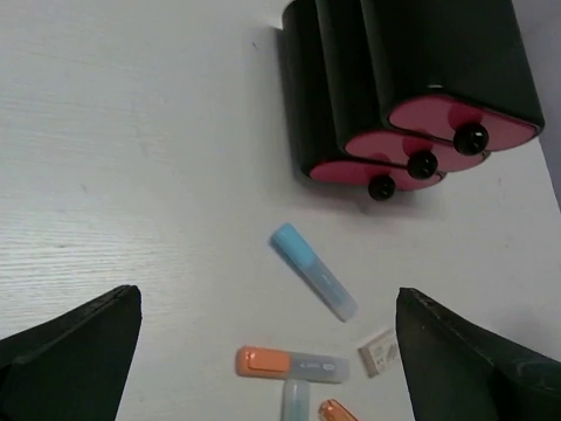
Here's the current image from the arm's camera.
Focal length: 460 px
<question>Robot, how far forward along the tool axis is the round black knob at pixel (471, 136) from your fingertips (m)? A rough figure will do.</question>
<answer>About 0.25 m.</answer>
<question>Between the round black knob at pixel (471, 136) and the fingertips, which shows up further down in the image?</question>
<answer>The fingertips are further down in the image.</answer>
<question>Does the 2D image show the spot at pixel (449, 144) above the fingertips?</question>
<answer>Yes.</answer>
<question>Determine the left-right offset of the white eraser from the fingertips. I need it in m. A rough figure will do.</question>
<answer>Around 0.11 m to the right.</answer>
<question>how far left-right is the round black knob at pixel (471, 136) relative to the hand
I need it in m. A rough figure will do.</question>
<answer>Around 0.17 m to the right.</answer>
